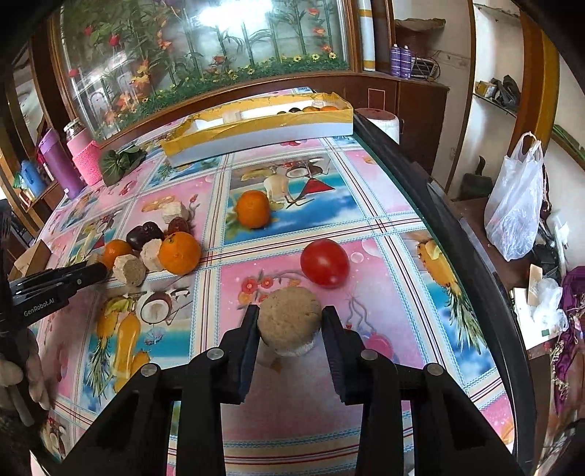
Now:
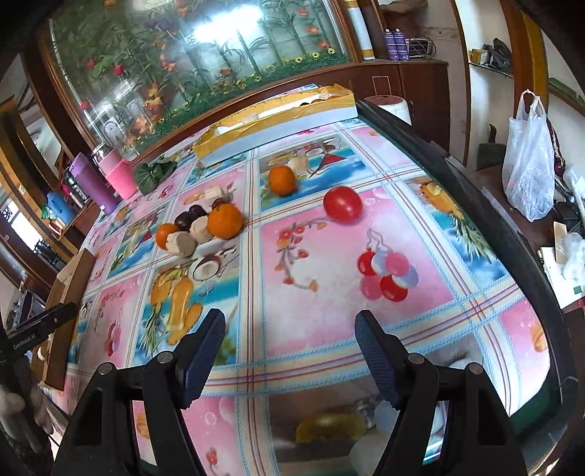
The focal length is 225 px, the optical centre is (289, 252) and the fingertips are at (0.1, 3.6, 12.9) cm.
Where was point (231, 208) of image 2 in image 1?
[187, 239]
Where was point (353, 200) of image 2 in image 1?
[338, 263]
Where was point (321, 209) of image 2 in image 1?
[297, 260]
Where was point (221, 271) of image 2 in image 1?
[170, 318]
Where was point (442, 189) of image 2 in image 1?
[441, 252]
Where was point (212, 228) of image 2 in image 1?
[164, 262]
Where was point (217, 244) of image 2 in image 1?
[169, 279]
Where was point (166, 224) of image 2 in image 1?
[117, 240]
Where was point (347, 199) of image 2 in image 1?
[331, 261]
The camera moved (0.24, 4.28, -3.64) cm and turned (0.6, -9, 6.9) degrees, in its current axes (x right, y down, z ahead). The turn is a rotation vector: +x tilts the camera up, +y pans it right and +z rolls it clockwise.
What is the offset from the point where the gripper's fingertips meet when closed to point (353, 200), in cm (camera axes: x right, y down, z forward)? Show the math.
Same point in image 1: (338, 263)
Lens distortion: small
Corrected for the turn = (338, 263) rotated by (-0.6, 9, -6.9) degrees = (378, 257)
Shift in y = 257 − 200 = 57 px
Pixels from centre = 257 − 252 = 5 px
Depth = (focal length × move down − pixels from centre × move ahead) / shift = (225 × 4.28 − 5 × (-3.64)) / 57 = (963 − (-18.2)) / 57 = 981.2 / 57 = 17.2 cm
Right of the camera ≈ 5.2 cm
Down from the camera ≈ -4.2 cm
Offset = (right, down, depth) − fingertips = (5.2, -4.2, 17.2) − (0.1, 3.6, 12.9) = (5.1, -7.8, 4.3) cm
Between the fingers? no
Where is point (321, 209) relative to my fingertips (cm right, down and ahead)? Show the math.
Same point in image 1: (297, 260)
Lens distortion: small
Corrected for the turn = (297, 260) rotated by (-0.6, 9, -6.9) degrees = (334, 259)
Shift in y = 259 − 209 = 50 px
Pixels from centre = 259 − 252 = 7 px
Depth = (focal length × move down − pixels from centre × move ahead) / shift = (225 × 4.28 − 7 × (-3.64)) / 50 = (963 − (-25.48)) / 50 = 988.48 / 50 = 19.8 cm
Right of the camera = (x − centre x) × depth / focal length = (321 − 289) × 19.8 / 225 = 2.8 cm
Down from the camera = (y − centre y) × depth / focal length = (209 − 252) × 19.8 / 225 = -3.8 cm
Offset = (right, down, depth) − fingertips = (2.8, -3.8, 19.8) − (0.1, 3.6, 12.9) = (2.7, -7.4, 6.9) cm
Between the fingers? no
